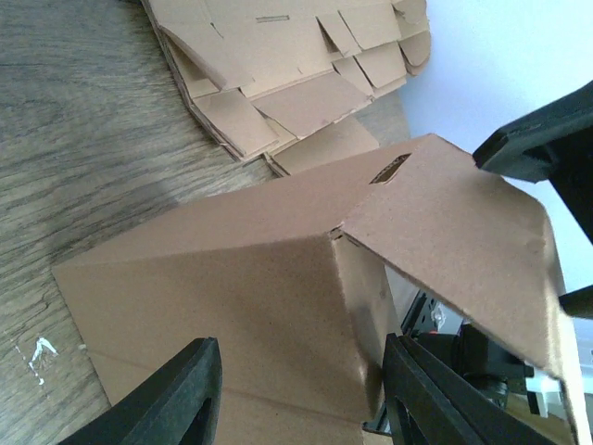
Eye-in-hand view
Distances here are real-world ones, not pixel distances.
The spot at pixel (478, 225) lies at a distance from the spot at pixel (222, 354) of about 10 cm.
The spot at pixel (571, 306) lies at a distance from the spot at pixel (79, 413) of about 23 cm.
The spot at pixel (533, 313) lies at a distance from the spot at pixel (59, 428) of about 22 cm.
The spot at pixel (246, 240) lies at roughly 11 cm from the camera.
